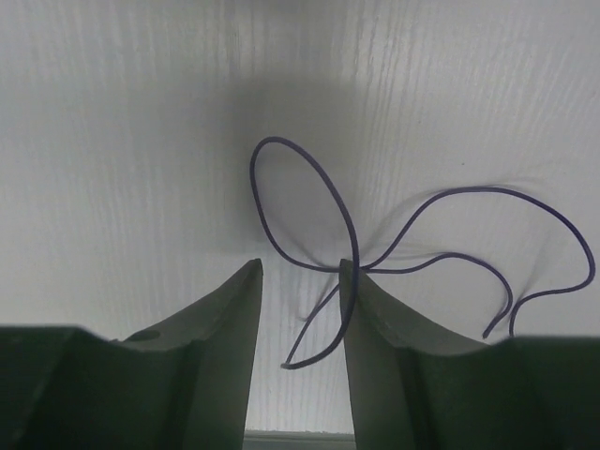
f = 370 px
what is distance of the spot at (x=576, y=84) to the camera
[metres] 0.134 m from the camera.
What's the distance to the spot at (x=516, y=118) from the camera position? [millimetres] Around 139 mm.
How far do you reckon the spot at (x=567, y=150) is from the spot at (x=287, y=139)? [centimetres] They're about 11.4 cm apart.
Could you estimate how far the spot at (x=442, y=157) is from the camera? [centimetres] Close to 14.6 cm.
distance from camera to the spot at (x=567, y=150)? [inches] It's about 5.7 in away.
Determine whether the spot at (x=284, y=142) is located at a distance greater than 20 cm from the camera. no
